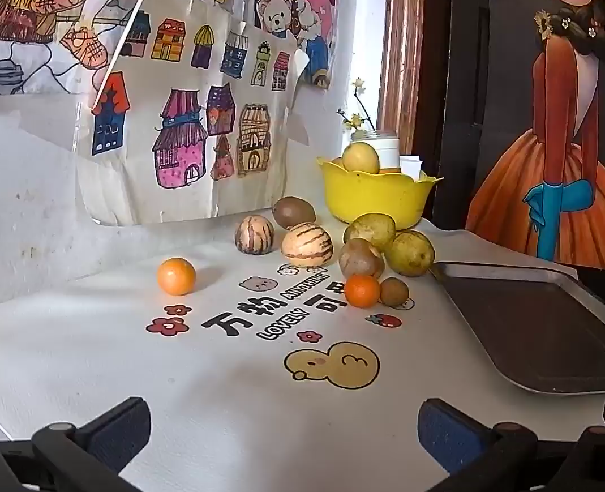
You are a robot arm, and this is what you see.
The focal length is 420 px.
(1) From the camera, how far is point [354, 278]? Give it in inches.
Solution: Roughly 14.9 inches.
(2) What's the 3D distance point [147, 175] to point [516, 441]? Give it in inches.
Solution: It's about 16.5 inches.
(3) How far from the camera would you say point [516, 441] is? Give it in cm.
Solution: That's 7.5 centimeters.
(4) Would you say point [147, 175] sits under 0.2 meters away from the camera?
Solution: No.
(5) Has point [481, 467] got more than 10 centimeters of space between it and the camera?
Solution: No.
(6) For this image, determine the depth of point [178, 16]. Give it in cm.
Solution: It's 38.7 centimeters away.
